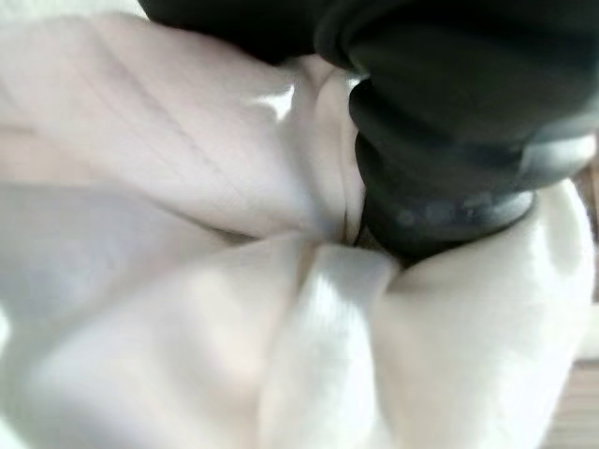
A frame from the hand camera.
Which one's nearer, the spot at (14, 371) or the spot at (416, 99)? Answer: spot at (416, 99)
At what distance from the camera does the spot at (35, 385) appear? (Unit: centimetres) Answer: 9.3
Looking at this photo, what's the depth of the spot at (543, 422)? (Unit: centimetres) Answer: 8.0
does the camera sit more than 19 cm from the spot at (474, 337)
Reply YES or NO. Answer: NO
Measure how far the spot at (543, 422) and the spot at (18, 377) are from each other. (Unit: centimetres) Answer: 15.9
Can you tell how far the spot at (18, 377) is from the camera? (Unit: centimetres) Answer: 9.3
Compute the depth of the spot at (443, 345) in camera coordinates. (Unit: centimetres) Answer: 7.9
